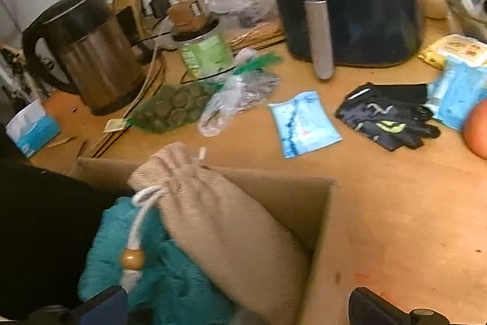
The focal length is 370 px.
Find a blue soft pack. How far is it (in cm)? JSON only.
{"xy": [305, 128], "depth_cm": 48.3}
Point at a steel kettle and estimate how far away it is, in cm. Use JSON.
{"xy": [86, 40], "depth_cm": 60.6}
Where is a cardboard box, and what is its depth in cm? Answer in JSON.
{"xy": [311, 205], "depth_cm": 22.9}
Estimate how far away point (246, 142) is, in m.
0.521
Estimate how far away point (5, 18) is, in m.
1.520
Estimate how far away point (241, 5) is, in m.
0.745
